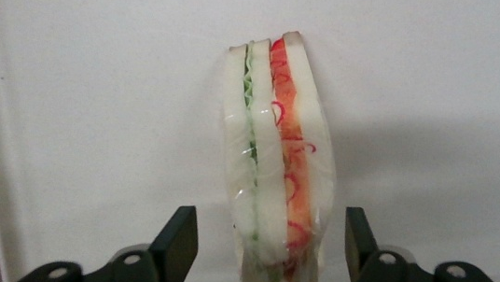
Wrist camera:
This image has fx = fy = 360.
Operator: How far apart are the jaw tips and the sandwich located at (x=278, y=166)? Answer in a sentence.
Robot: The distance separating the sandwich located at (x=278, y=166) from the fingertips is 2.5 cm.
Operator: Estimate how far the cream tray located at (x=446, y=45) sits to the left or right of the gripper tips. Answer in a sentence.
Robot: The left/right displacement of the cream tray located at (x=446, y=45) relative to the tool tip is 10.9 cm to the right.
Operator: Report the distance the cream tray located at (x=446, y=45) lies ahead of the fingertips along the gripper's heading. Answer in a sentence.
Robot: Along the tool axis, the cream tray located at (x=446, y=45) sits beyond the tool tip by 8.8 cm.
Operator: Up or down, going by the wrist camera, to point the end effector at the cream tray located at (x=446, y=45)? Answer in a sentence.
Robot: Going by the hand-eye camera, the hand must shift toward the cream tray located at (x=446, y=45) up.
